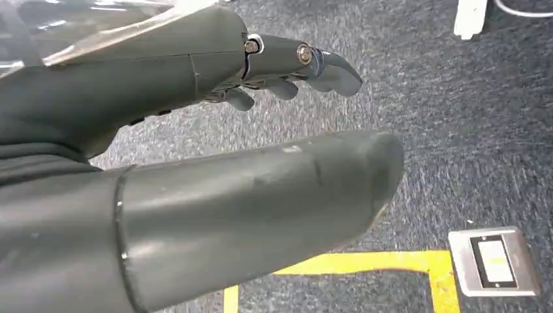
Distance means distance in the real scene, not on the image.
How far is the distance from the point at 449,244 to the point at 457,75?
1.262 feet

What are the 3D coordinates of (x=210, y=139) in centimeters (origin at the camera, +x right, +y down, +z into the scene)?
(-23.1, -6.2, 91.0)

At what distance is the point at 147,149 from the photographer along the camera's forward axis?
1.014m

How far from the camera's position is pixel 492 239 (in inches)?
21.34

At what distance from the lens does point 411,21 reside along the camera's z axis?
28.91 inches

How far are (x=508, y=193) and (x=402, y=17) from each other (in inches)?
20.07

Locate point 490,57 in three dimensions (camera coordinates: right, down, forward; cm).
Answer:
(47.7, -23.1, 63.2)

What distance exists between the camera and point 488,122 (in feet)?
1.963

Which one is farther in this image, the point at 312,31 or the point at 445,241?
the point at 312,31

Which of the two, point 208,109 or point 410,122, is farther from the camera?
point 208,109

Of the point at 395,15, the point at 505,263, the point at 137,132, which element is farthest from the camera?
the point at 137,132

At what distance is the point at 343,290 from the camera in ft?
2.055

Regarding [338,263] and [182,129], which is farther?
[182,129]

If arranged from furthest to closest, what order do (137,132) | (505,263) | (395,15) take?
(137,132) > (395,15) > (505,263)

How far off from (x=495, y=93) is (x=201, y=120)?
81.9 centimetres

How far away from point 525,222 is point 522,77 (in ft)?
1.013

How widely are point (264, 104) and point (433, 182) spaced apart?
508mm

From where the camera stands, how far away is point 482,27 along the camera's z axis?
2.145ft

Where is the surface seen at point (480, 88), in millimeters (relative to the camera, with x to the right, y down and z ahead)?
(450, -157, 623)

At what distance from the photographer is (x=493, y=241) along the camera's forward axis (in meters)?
0.541

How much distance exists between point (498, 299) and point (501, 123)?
0.352 metres

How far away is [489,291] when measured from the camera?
0.522 m

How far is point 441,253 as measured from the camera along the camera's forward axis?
0.571 meters
